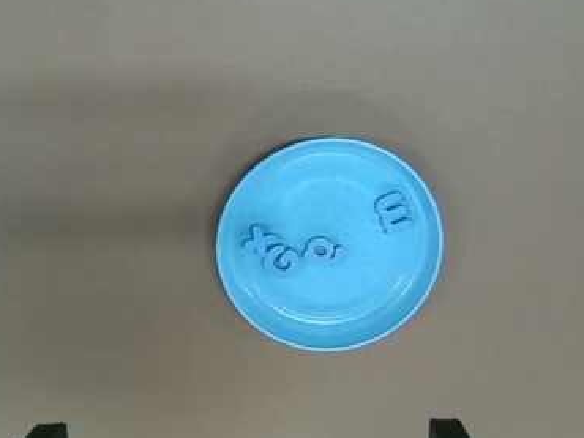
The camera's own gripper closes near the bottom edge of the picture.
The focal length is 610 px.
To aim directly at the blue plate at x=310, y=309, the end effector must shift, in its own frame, down.
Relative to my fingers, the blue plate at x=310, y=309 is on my right.
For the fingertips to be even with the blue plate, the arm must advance 393 millimeters.
